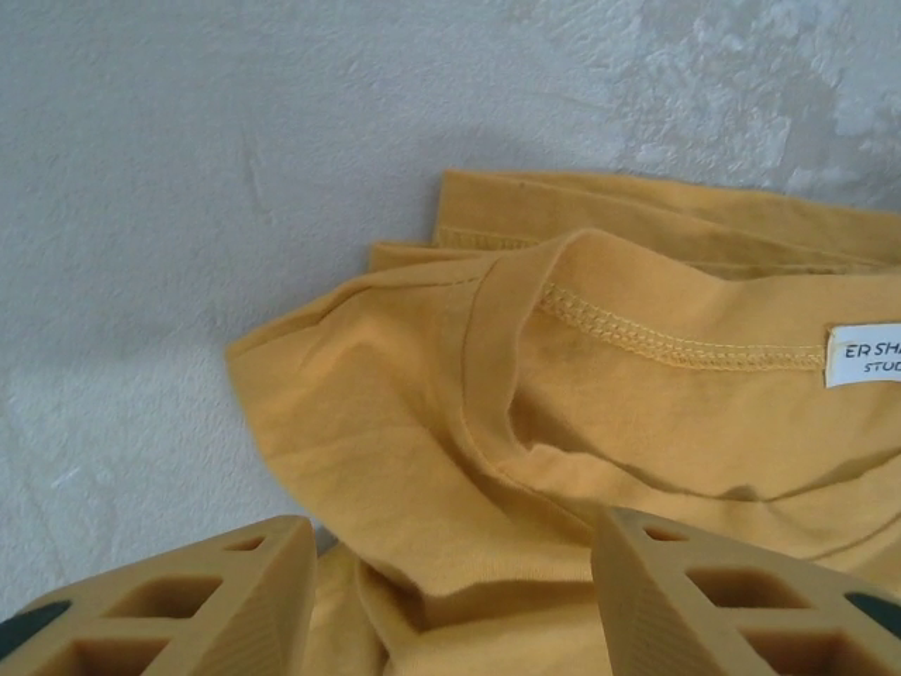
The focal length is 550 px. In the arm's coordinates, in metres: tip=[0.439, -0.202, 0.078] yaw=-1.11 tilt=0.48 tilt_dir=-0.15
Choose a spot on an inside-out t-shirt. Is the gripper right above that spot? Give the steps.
Inside-out t-shirt: at (421, 421)
Going straight down, the gripper lands at: (408, 475)
Error right in the picture ≈ 0.004 m
Error up in the picture ≈ 0.011 m
Picture right, in the arm's axes = (cos(yaw), sin(yaw)) = (cos(-1.11), sin(-1.11)) = (0.445, -0.896)
Picture up, in the arm's axes = (-sin(yaw), cos(yaw)) = (0.896, 0.445)
Move = error right * picture right + error up * picture up = 0.004 * (0.445, -0.896) + 0.011 * (0.896, 0.445) = (0.012, 0.001) m
Target = tip + move = (0.439, -0.202) + (0.012, 0.001) = (0.451, -0.201) m
Distance to move = sqrt(0.012^2 + 0.001^2) = 0.012 m
Lined up (within 0.02 m)? 0.012 < 0.02, so yes
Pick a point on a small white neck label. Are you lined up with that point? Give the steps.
Small white neck label: at (863, 352)
Going straight down, the gripper lands at: (408, 475)
Error right in the picture ≈ 0.126 m
Error up in the picture ≈ 0.026 m
Picture right, in the arm's axes = (cos(yaw), sin(yaw)) = (cos(-1.11), sin(-1.11)) = (0.445, -0.896)
Picture up, in the arm's axes = (-sin(yaw), cos(yaw)) = (0.896, 0.445)
Move = error right * picture right + error up * picture up = 0.126 * (0.445, -0.896) + 0.026 * (0.896, 0.445) = (0.079, -0.101) m
Target = tip + move = (0.439, -0.202) + (0.079, -0.101) = (0.518, -0.303) m
Distance to move = sqrt(0.079^2 + (-0.101)^2) = 0.128 m
Lined up (within 0.02 m)? 0.128 >= 0.02, so no
